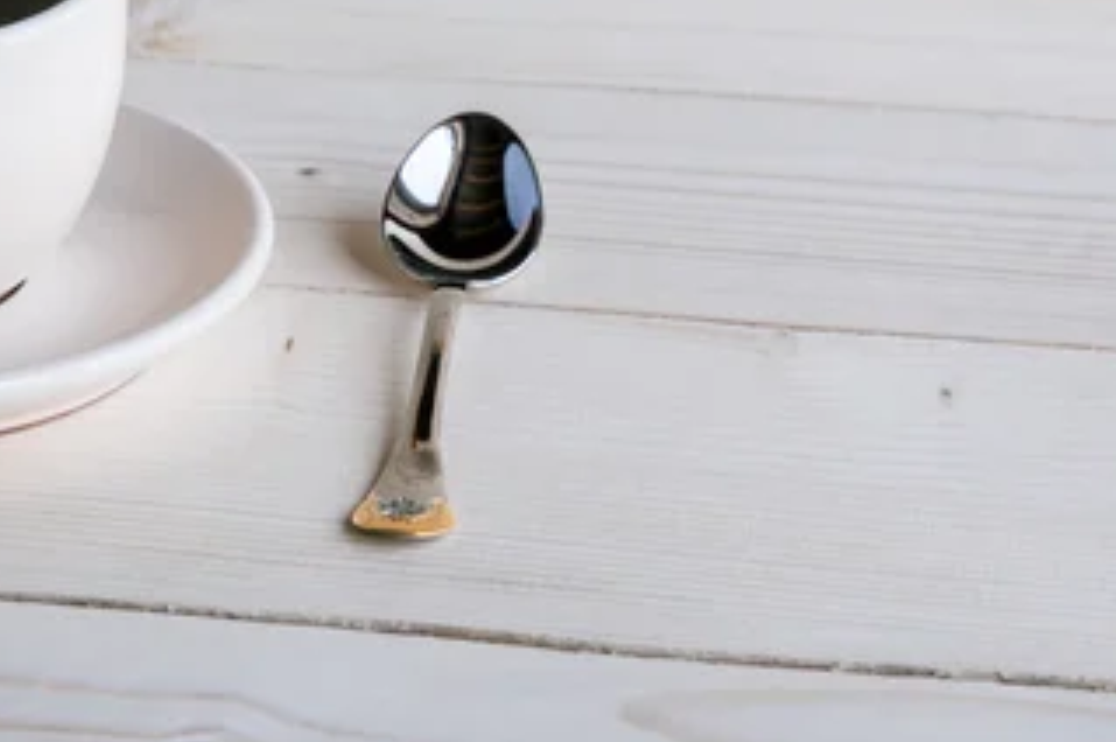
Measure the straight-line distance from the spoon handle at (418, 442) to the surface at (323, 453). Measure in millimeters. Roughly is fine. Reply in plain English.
My estimate is 18 mm.
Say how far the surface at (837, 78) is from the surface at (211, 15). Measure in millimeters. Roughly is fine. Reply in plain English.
Roughly 151 mm in a straight line.
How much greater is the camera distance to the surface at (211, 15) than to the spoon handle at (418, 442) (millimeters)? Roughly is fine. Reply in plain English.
Depth difference is 221 mm.
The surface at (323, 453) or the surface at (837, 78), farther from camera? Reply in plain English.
My answer is the surface at (837, 78).
